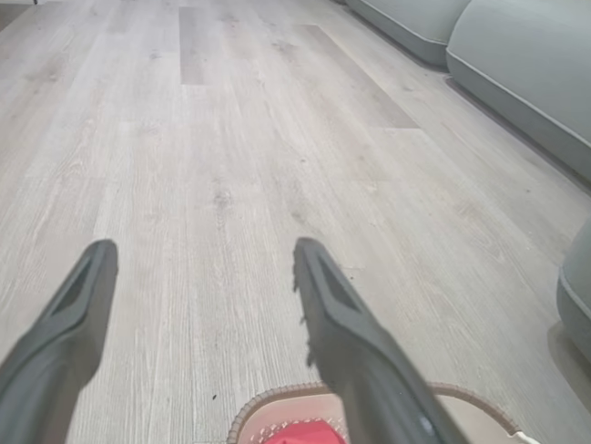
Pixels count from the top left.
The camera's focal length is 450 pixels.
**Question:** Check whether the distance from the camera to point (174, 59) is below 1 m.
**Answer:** No.

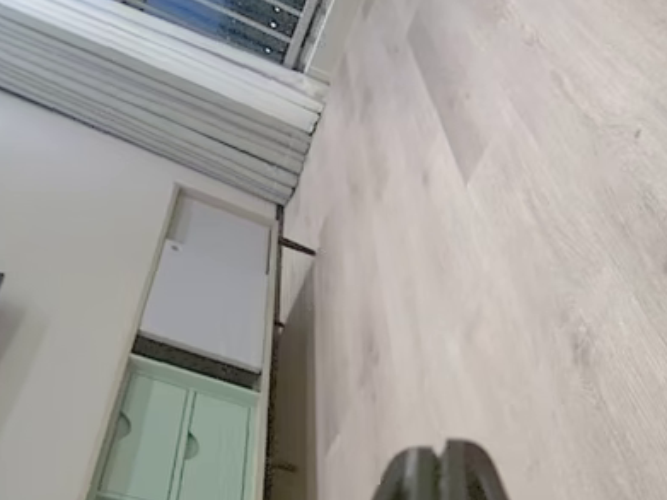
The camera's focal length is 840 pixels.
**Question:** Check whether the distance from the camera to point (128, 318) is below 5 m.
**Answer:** Yes.

